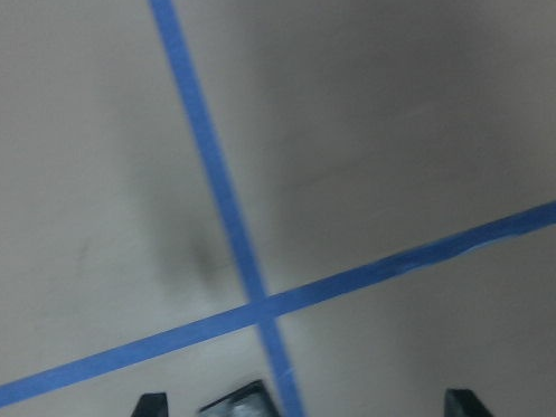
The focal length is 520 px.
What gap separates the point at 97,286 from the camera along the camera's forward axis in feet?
0.780

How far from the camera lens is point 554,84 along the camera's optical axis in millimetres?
240

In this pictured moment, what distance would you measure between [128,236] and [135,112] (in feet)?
0.186

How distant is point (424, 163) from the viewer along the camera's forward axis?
9.45 inches

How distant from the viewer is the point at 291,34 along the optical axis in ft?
0.772

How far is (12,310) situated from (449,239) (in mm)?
205

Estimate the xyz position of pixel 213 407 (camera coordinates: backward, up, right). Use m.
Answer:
(-0.238, -0.093, -0.030)

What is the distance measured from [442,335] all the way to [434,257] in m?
0.037

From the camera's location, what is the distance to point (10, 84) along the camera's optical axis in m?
0.232

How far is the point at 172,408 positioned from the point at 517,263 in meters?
0.175

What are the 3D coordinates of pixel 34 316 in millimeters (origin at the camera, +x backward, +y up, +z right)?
(-237, -51, -114)

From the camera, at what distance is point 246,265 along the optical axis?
0.239m

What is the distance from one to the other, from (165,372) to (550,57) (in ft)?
0.751

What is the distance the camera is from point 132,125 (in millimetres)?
235

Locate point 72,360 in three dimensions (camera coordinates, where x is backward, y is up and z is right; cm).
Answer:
(-23.9, -7.1, -9.7)

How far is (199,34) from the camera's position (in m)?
0.234

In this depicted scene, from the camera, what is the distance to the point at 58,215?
0.236 m

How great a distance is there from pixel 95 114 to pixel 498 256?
0.643 feet
